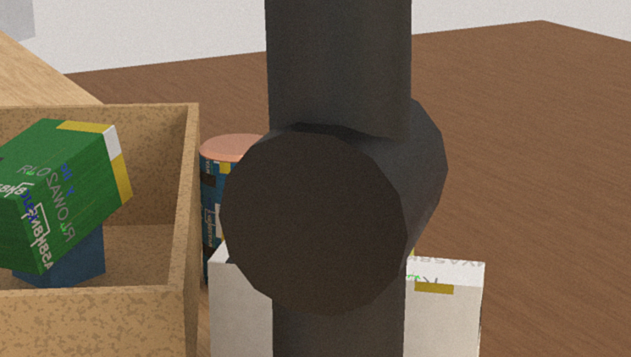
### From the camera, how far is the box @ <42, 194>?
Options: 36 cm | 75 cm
75 cm

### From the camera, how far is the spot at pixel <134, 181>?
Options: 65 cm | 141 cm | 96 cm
96 cm

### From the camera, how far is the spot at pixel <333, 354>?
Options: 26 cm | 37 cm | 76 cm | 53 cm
53 cm

